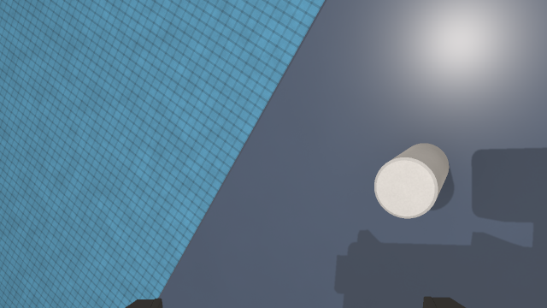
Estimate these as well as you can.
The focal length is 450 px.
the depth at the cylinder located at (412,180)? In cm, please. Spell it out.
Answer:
nineteen centimetres
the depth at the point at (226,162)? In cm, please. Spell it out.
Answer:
one hundred thirty-seven centimetres
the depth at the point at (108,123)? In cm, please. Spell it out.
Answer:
one hundred fifty-five centimetres
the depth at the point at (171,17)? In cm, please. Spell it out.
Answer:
one hundred forty centimetres
